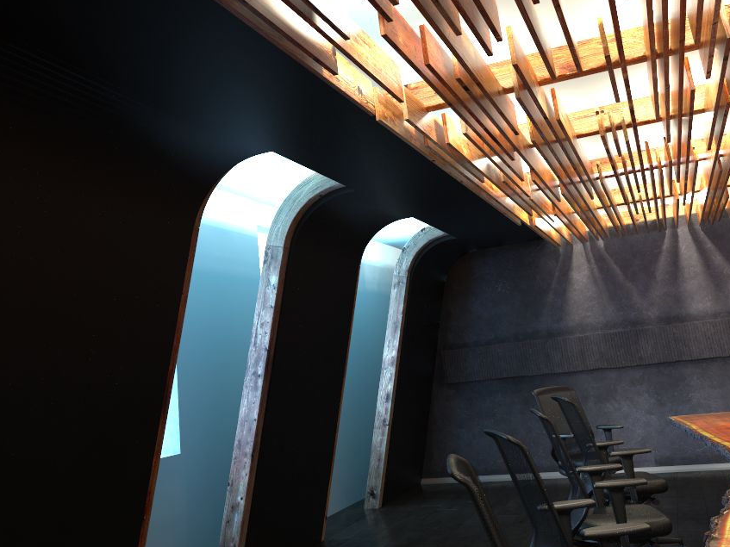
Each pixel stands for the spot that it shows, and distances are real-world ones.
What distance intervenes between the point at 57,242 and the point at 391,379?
5.97m

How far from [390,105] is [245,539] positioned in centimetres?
389

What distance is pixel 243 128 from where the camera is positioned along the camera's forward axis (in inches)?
175

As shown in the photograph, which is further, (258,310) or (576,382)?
(576,382)

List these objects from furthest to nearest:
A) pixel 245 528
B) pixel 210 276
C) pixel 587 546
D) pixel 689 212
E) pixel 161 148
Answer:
pixel 689 212
pixel 210 276
pixel 245 528
pixel 587 546
pixel 161 148

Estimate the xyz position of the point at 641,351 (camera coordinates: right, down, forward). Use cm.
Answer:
(352, 97, 998)

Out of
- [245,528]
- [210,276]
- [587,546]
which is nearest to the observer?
[587,546]

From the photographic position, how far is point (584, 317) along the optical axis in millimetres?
10278

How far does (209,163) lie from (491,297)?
6.60 m

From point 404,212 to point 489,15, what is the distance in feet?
14.6

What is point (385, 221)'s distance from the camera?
25.3 feet

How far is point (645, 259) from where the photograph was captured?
10041 mm

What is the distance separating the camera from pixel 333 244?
23.7 feet

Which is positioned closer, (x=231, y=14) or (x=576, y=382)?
(x=231, y=14)

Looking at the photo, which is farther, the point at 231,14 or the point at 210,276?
the point at 210,276

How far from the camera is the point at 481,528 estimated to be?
304 inches

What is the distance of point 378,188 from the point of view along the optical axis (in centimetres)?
633

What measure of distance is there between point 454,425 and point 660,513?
610 centimetres

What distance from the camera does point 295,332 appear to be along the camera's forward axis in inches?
266

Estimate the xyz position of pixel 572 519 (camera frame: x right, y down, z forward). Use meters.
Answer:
(1.24, 1.45, 4.81)

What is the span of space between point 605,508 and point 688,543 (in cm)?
183

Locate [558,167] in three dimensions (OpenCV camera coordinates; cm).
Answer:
(158, -86, 615)

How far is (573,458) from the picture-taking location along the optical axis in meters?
7.48
